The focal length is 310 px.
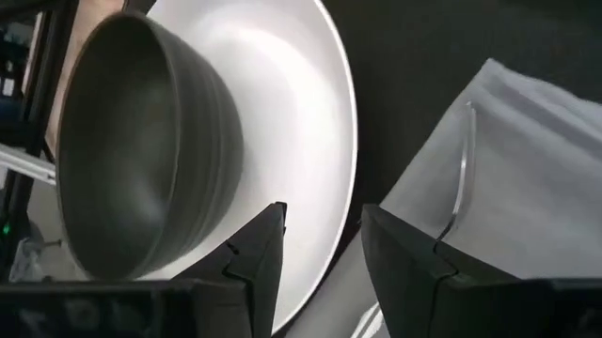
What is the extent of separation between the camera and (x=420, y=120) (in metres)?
0.146

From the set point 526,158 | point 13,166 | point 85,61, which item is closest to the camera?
point 526,158

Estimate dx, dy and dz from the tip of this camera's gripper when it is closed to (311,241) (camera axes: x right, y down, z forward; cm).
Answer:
(-0.4, 2.3, 6.2)

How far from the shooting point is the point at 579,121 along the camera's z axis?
10.9cm

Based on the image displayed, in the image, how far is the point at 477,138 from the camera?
12.7 cm

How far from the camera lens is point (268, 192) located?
19.6cm

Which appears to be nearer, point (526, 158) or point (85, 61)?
point (526, 158)

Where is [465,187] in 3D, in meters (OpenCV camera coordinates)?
(0.070, 0.008, 0.129)

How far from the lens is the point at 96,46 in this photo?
7.53 inches

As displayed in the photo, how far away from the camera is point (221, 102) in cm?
16.5

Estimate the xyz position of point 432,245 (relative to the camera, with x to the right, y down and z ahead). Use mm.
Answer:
(32, 19, 73)

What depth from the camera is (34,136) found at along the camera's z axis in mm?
479

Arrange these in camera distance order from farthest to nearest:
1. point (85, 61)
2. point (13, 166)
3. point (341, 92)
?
point (13, 166) > point (85, 61) > point (341, 92)

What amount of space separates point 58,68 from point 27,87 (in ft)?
0.211

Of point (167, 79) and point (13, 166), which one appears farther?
point (13, 166)

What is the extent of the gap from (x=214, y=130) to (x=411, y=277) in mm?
117

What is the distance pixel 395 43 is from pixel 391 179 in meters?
0.069

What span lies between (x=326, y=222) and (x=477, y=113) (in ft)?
0.288

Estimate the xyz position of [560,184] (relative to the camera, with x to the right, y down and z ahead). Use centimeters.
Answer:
(9.9, 0.6, 11.4)

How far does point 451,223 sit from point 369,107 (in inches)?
2.75

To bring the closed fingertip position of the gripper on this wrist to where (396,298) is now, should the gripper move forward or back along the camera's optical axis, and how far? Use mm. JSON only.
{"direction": "back", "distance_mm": 30}

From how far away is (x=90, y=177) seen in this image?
216mm

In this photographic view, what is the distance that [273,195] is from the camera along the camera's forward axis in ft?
0.633

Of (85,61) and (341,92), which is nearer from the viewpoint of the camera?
(341,92)

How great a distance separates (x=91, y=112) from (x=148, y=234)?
0.311ft

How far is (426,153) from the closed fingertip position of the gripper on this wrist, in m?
0.060

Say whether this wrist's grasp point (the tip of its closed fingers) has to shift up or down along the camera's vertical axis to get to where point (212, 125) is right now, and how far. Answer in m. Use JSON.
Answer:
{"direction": "up", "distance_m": 0.040}
